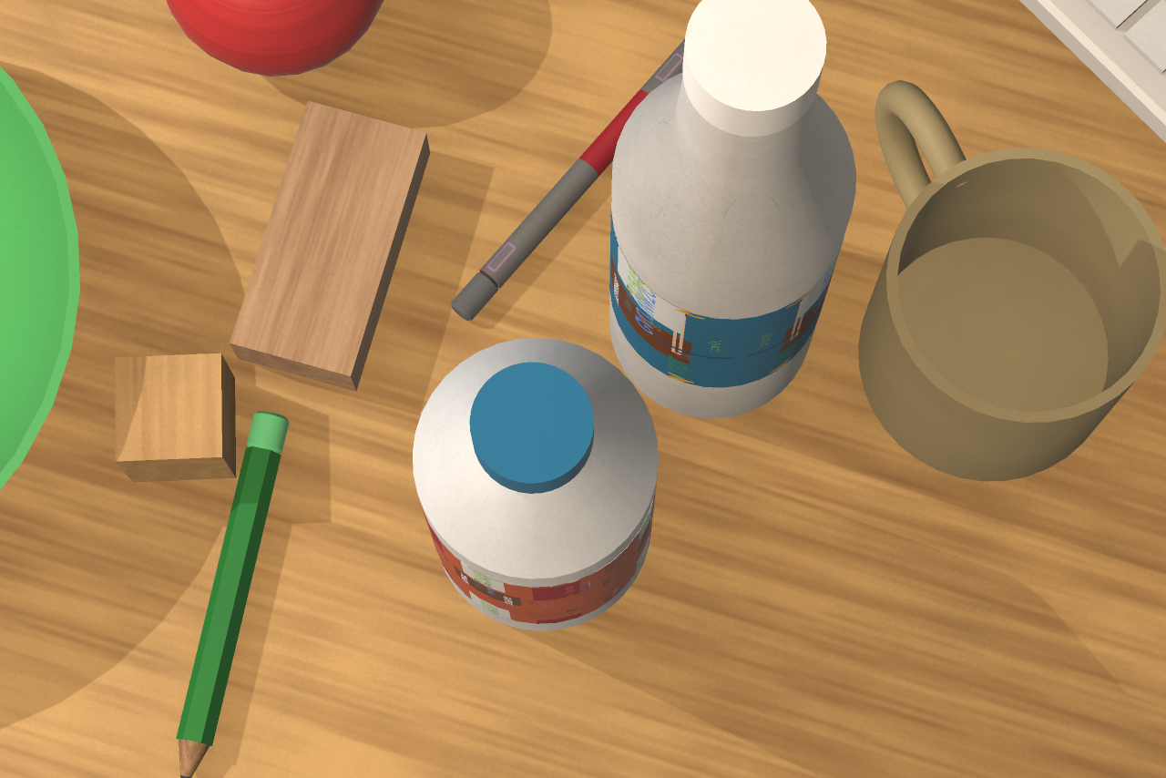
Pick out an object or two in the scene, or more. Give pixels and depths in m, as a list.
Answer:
- pen (557, 201): 0.798 m

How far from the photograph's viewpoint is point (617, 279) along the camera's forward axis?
717 millimetres

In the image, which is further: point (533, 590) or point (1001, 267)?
point (1001, 267)

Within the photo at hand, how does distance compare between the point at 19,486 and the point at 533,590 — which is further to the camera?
the point at 19,486

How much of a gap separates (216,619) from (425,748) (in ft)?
0.23

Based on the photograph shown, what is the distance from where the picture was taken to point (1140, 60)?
2.629 ft

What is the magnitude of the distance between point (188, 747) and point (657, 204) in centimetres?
22.7

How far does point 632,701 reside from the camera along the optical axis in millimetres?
773

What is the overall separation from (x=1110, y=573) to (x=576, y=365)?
0.621 ft

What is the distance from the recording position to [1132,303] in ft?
2.47

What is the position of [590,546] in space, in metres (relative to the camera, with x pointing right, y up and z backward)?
(0.002, -0.040, -0.683)

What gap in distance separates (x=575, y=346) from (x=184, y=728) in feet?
0.54

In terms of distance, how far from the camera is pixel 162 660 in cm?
77.6

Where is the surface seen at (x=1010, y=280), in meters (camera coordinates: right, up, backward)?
(0.126, 0.032, -0.796)

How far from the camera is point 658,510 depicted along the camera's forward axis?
30.92 inches

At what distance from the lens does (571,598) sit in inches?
28.54

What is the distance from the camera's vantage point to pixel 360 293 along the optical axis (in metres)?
0.78

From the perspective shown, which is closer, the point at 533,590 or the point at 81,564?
the point at 533,590
